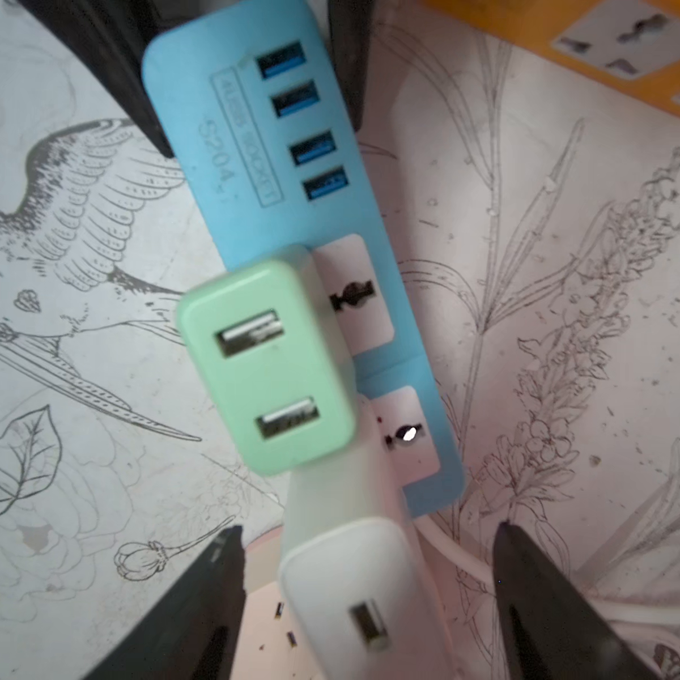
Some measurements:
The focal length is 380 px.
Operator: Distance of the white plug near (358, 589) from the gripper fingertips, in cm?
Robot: 2 centimetres.
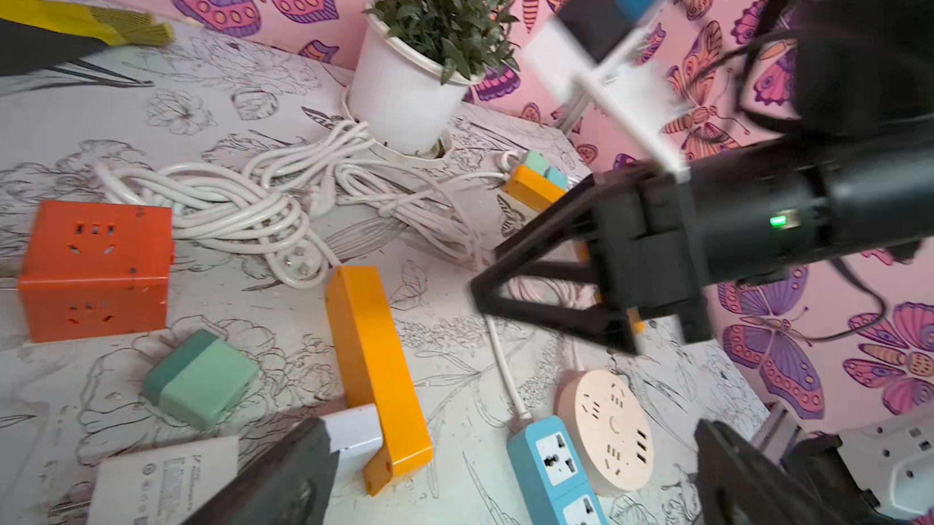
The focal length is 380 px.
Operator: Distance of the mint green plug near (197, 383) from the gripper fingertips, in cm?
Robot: 24 centimetres.
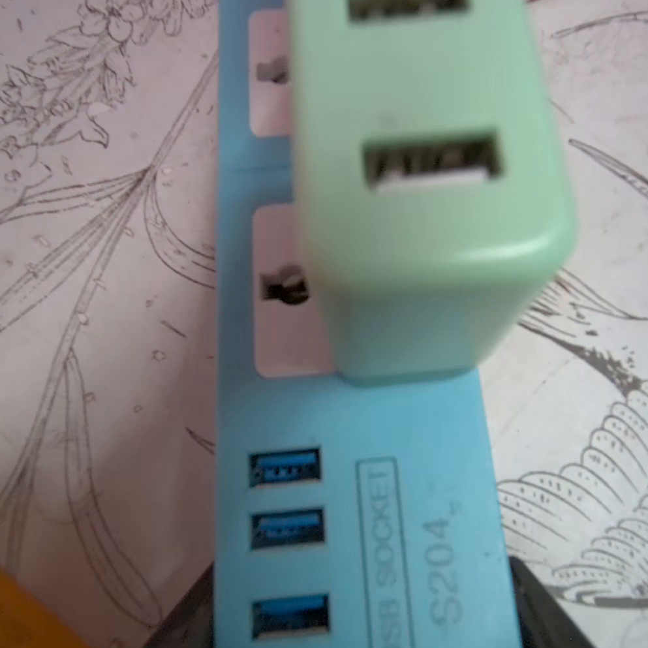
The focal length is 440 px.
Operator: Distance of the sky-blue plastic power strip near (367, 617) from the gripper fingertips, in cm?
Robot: 3 centimetres.
